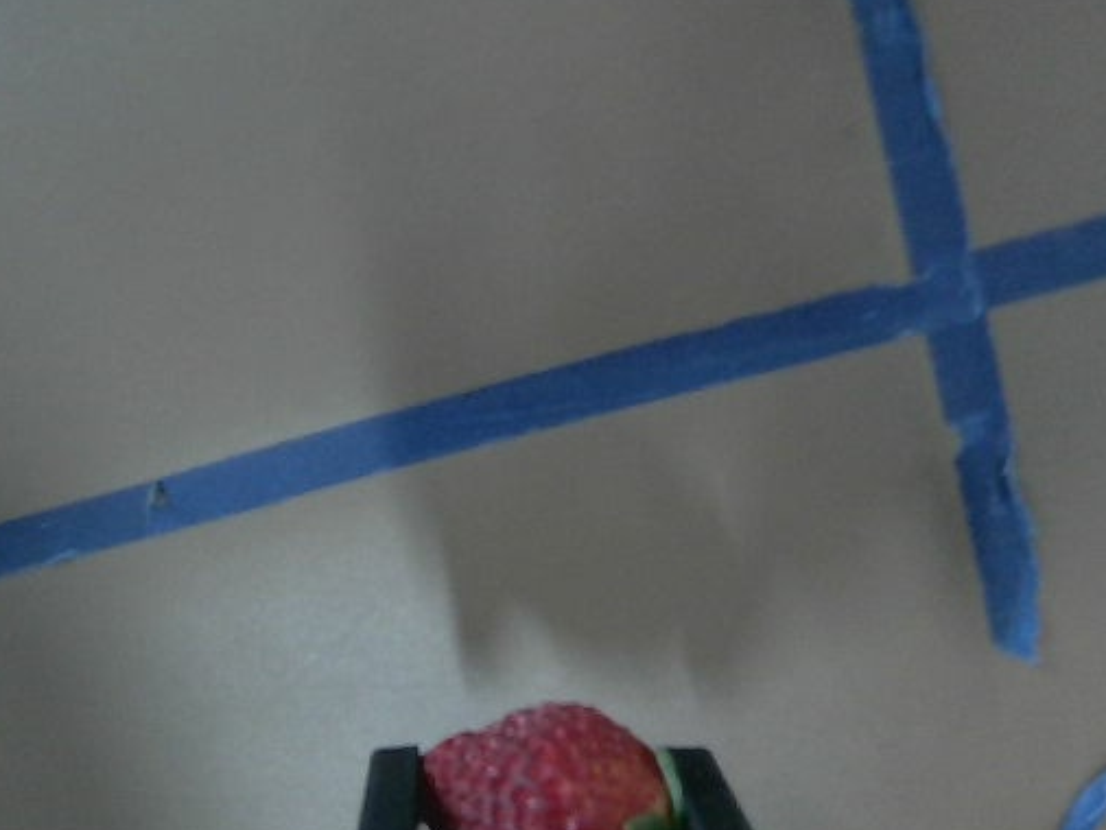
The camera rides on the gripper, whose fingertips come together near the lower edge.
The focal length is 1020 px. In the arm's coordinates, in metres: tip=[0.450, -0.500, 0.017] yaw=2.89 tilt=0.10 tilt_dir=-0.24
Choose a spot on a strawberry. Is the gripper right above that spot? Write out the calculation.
Strawberry: pixel (545, 802)
Spot straight below the gripper: (541, 809)
Gap right in the picture ≈ 0.002 m
Gap up in the picture ≈ 0.016 m
Picture right, in the arm's axes = (cos(yaw), sin(yaw)) = (cos(2.89), sin(2.89)) = (-0.969, 0.249)
Picture up, in the arm's axes = (-sin(yaw), cos(yaw)) = (-0.249, -0.969)
Move = gap right × picture right + gap up × picture up = 0.002 × (-0.969, 0.249) + 0.016 × (-0.249, -0.969) = (-0.006, -0.015) m
Target = tip + move = (0.450, -0.500) + (-0.006, -0.015) = (0.444, -0.515) m
Distance to move = √((-0.006)² + (-0.015)²) = 0.016 m
Lined up (within 0.02 m)? 0.016 < 0.02, so yes
